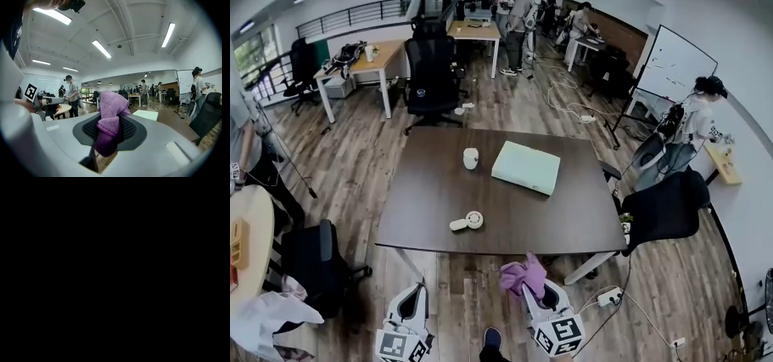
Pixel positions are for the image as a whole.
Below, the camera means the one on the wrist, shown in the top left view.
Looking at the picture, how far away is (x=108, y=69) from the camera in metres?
3.917

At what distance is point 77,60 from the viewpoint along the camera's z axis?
3.682m

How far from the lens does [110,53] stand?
10.539ft

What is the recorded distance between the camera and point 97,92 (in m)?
4.113

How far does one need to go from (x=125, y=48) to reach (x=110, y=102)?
3.624m

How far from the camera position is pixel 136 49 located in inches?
101.98

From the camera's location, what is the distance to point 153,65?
2.507 m

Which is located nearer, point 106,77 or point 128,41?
point 128,41

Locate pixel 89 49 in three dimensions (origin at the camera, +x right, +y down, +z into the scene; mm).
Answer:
(-1360, -2372, 2784)

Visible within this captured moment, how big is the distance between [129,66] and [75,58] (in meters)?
4.129

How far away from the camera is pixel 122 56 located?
3.413 metres

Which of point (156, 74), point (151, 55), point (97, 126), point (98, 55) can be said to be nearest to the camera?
point (97, 126)

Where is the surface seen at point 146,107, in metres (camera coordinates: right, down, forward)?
(2.085, 1.244, 2.583)

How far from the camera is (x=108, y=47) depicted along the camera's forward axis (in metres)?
2.008

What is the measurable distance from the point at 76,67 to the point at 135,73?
17.930 ft

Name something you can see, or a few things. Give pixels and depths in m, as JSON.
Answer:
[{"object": "cloth", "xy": [109, 119], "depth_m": 0.071}]

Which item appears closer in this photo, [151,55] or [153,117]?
[153,117]

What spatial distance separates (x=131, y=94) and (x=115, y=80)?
236.8 cm
